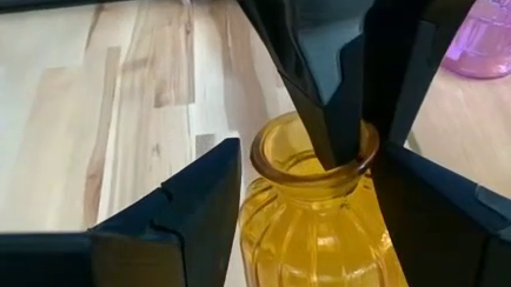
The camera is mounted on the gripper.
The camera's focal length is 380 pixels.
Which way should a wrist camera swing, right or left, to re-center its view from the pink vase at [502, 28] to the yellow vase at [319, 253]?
left

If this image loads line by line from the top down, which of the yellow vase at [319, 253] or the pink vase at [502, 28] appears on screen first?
the pink vase

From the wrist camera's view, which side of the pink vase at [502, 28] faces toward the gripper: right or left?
left

